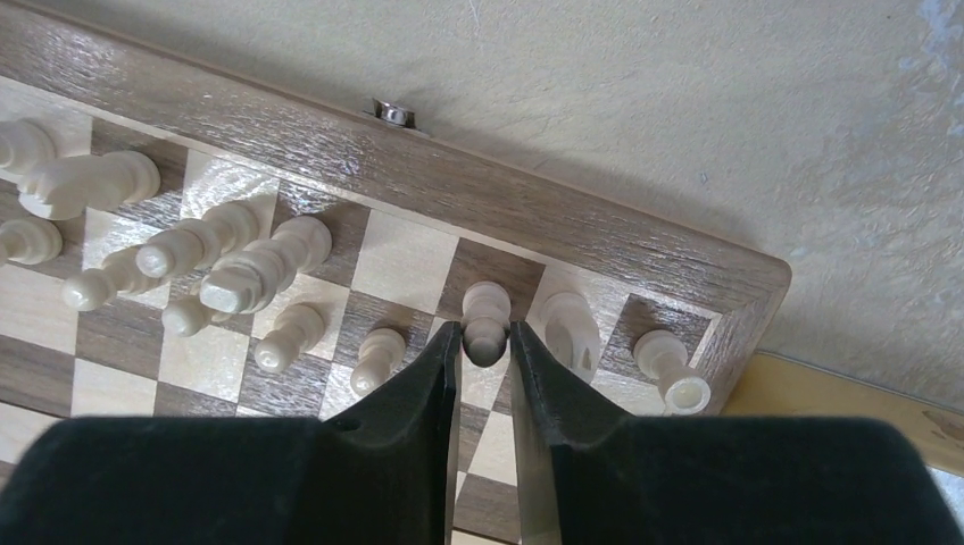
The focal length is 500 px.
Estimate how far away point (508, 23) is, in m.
0.166
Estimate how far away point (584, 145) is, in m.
0.178
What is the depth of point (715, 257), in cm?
16.5
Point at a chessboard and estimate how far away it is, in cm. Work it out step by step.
Location: (443, 220)
Endpoints: (65, 241), (723, 241)
Span in the image = 723 - 65 = 658 px
Actual span: about 22.4 cm
Depth = focal length * actual span / span in the image = 500 * 22.4 / 658 = 17.0 cm
